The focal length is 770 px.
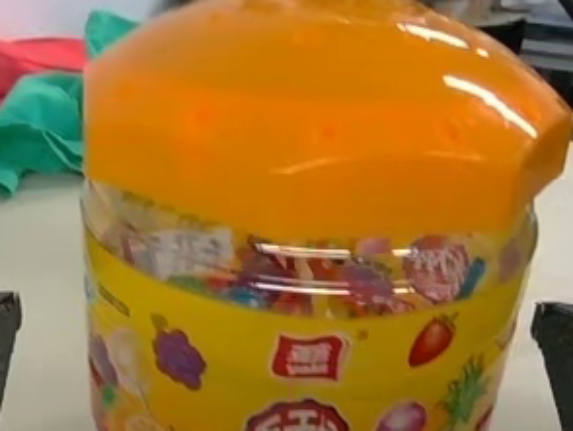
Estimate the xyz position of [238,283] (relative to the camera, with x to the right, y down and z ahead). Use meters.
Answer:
(-0.009, 0.013, 0.142)

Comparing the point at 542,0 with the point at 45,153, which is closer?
the point at 542,0

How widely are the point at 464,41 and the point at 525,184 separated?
3.7cm

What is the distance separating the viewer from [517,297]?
0.549 feet

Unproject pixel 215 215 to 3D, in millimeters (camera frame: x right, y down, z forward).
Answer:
(-13, 0, 140)

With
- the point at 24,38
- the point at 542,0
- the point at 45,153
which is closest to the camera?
the point at 542,0

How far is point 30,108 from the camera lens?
1.678 ft

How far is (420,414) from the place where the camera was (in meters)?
0.155

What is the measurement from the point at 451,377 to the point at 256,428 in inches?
1.59

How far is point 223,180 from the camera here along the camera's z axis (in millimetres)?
138

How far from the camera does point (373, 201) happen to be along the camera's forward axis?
0.137 meters

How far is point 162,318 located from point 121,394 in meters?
0.029

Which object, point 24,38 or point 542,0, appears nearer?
point 542,0

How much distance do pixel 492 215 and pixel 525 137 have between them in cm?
1.6

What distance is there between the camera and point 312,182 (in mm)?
134

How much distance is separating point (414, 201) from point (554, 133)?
4.0 centimetres

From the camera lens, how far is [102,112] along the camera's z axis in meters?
0.152

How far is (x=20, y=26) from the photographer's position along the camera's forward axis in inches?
31.36

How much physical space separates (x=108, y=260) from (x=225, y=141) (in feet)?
0.135

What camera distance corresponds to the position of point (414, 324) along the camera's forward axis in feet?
0.477

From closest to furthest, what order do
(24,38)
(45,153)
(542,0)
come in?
1. (542,0)
2. (45,153)
3. (24,38)

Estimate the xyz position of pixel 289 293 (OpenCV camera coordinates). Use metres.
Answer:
(0.000, 0.014, 0.140)
